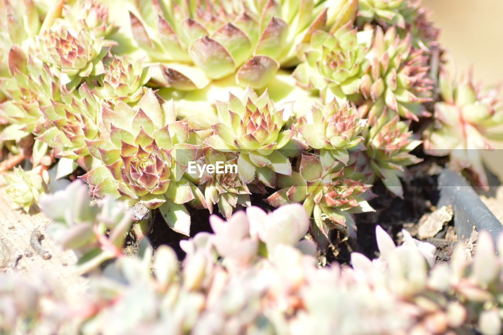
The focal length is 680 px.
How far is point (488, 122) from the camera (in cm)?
31.9
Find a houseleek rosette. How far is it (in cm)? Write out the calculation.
Location: (145, 159)
Edges: (116, 104), (187, 234)
Span in pixels = sqrt((187 - 116)^2 + (234 - 104)^2) = 148 px
Physical span ≈ 5.4 cm
Depth = focal length * physical span / span in pixels = 680 * 5.4 / 148 = 24.8 cm
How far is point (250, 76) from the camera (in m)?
0.273
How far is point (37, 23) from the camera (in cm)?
28.6
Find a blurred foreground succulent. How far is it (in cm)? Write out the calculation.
Location: (87, 224)
Edges: (44, 195), (121, 250)
Span in pixels = sqrt((121 - 44)^2 + (250 - 195)^2) = 95 px
Physical span ≈ 2.7 cm
Depth = focal length * physical span / span in pixels = 680 * 2.7 / 95 = 19.3 cm
